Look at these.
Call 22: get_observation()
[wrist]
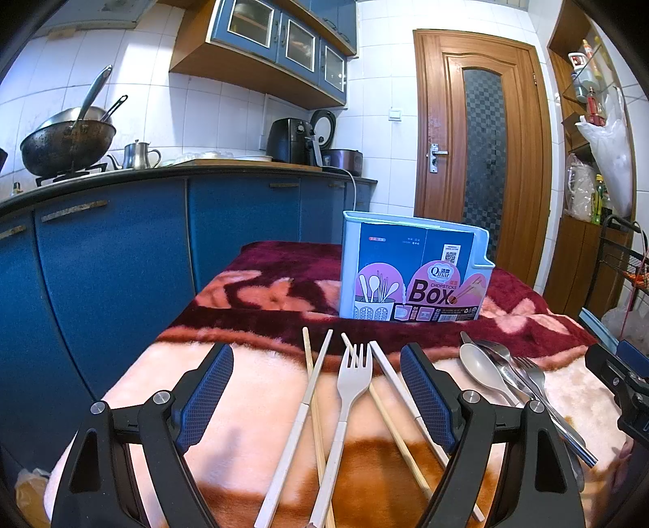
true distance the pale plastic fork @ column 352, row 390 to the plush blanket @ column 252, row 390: 2.9 inches.
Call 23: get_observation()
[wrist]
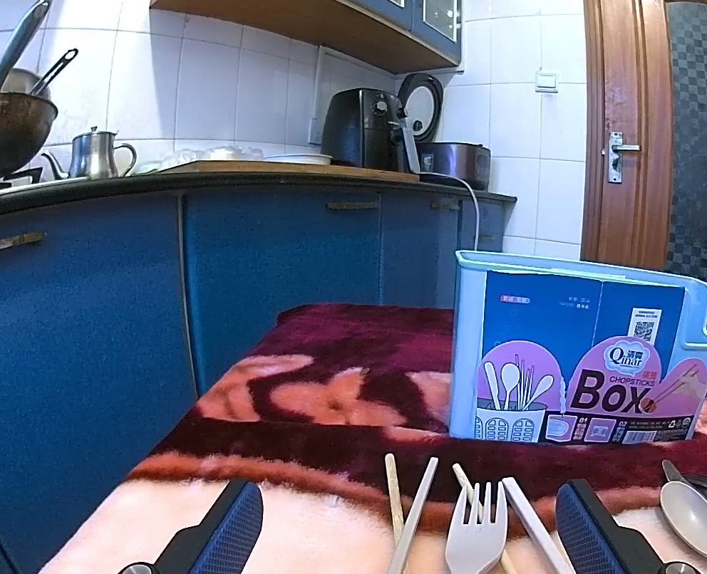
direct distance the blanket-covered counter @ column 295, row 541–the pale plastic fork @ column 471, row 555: 3.0 inches.
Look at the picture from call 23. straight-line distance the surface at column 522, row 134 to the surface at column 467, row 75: 13.0 inches.
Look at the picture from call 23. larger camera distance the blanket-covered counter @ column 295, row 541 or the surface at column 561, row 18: The surface at column 561, row 18.
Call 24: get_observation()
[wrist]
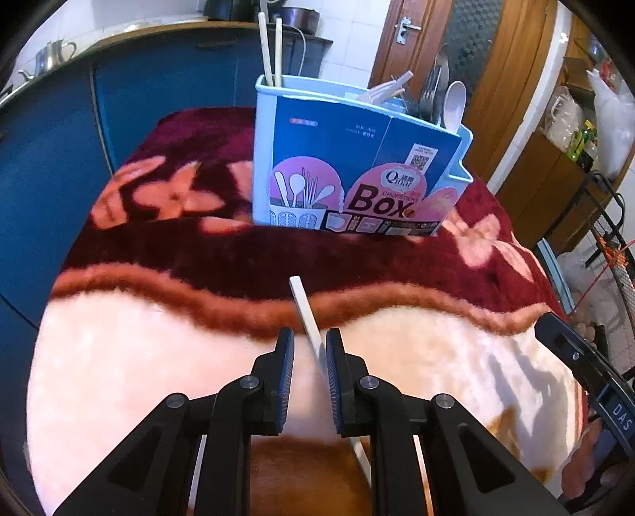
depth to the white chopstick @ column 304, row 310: 5.8 inches.
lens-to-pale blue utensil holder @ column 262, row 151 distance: 5.7 inches.
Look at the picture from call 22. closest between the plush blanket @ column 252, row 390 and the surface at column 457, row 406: The surface at column 457, row 406.
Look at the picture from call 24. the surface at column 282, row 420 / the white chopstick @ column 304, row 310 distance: 3.2 inches.
